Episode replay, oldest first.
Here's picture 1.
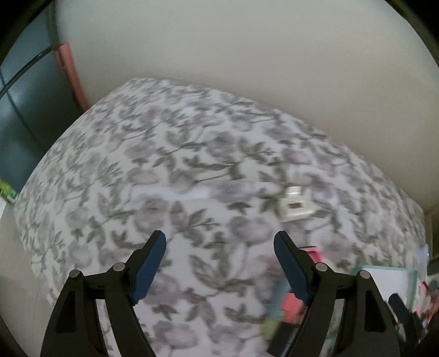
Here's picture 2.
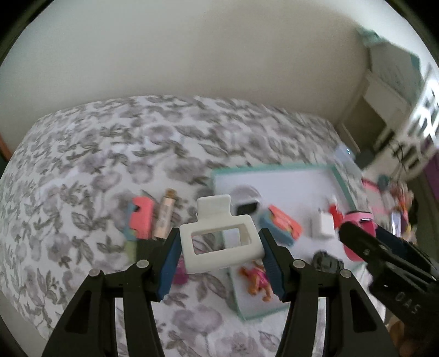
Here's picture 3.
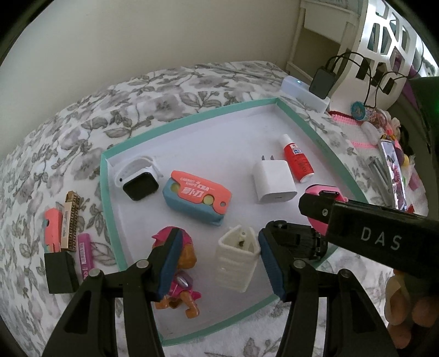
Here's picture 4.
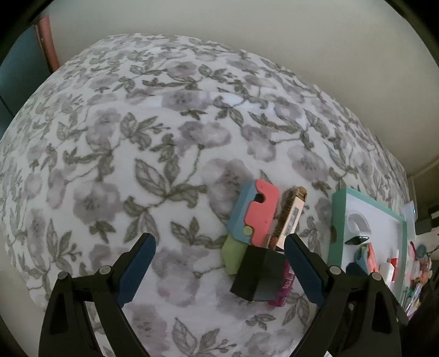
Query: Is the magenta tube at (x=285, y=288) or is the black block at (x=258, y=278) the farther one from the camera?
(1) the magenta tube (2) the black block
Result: (1) the magenta tube
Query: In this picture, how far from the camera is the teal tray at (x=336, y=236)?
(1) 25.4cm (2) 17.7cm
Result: (2) 17.7cm
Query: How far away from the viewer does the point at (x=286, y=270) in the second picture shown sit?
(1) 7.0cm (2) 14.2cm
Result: (1) 7.0cm
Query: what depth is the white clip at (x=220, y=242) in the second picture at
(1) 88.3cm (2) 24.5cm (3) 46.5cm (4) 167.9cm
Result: (2) 24.5cm
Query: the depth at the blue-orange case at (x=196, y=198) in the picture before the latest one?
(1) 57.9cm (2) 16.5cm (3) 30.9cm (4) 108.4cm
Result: (2) 16.5cm
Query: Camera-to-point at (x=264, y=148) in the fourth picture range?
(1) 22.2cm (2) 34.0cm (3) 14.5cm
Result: (1) 22.2cm
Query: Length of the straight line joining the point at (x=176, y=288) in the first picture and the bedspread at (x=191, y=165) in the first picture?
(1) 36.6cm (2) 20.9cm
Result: (2) 20.9cm
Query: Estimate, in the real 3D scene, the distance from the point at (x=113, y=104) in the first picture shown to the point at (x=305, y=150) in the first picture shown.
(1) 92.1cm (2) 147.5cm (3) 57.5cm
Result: (3) 57.5cm
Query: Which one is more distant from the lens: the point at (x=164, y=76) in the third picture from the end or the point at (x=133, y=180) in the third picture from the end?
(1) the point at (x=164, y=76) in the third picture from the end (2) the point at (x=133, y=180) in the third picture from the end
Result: (1) the point at (x=164, y=76) in the third picture from the end
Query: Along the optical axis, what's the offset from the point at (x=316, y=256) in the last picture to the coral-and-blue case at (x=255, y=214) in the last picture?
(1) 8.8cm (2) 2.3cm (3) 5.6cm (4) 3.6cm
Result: (1) 8.8cm
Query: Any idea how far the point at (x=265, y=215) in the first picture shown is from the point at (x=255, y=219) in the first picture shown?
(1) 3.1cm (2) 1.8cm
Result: (2) 1.8cm
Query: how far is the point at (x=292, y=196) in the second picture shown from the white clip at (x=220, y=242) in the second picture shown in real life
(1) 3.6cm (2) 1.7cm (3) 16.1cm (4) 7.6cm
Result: (3) 16.1cm
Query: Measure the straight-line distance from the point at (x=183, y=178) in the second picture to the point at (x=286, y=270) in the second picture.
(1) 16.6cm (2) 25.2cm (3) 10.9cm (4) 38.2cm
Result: (2) 25.2cm
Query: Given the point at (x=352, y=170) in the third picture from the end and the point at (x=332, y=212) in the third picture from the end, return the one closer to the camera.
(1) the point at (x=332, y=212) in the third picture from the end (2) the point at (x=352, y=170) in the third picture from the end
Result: (1) the point at (x=332, y=212) in the third picture from the end
